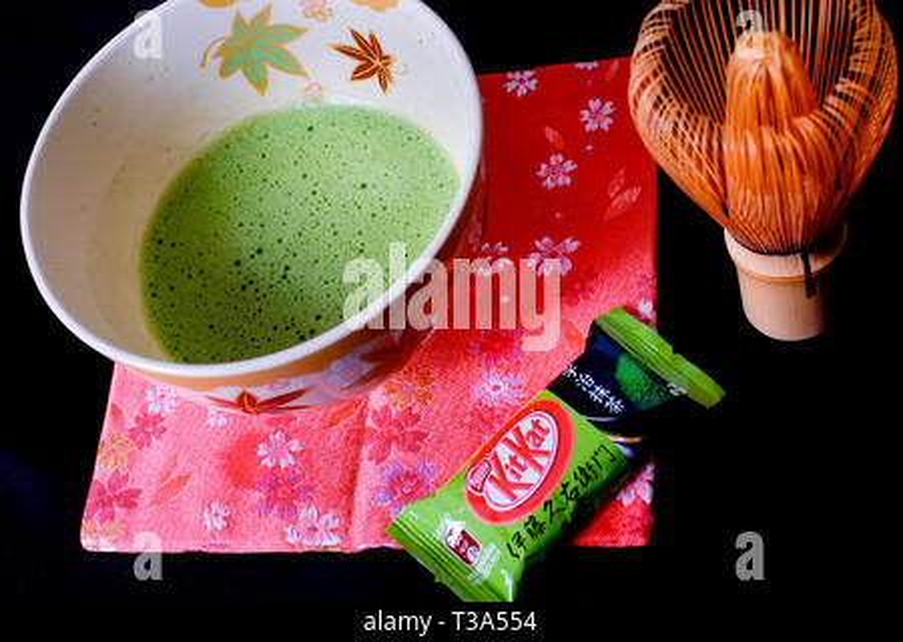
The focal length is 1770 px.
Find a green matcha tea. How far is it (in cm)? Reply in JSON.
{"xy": [285, 229], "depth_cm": 46.7}
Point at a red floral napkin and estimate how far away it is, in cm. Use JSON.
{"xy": [444, 384], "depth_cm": 45.5}
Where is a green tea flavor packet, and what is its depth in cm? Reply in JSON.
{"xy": [552, 462], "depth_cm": 43.1}
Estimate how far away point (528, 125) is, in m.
0.484
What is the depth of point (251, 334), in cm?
45.1
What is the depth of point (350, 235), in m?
0.461
